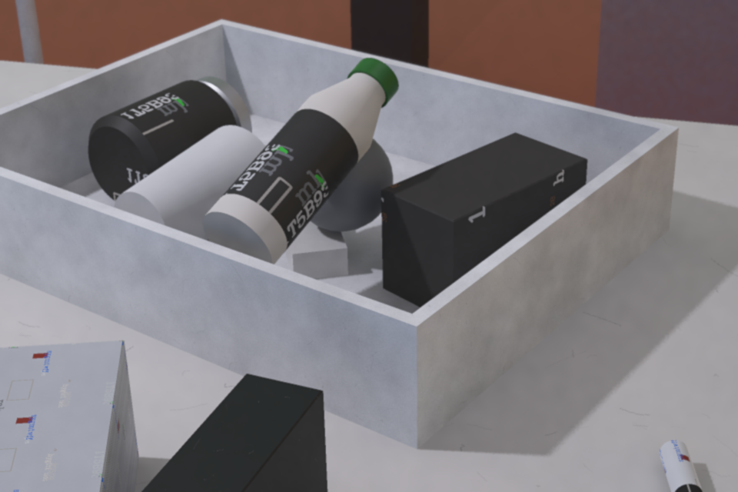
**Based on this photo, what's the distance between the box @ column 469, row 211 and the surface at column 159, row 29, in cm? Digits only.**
317.7

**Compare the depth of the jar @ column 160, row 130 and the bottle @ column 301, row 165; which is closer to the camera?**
bottle

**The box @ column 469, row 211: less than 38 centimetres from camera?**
no

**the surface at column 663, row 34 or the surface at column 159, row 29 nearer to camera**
surface at column 663, row 34

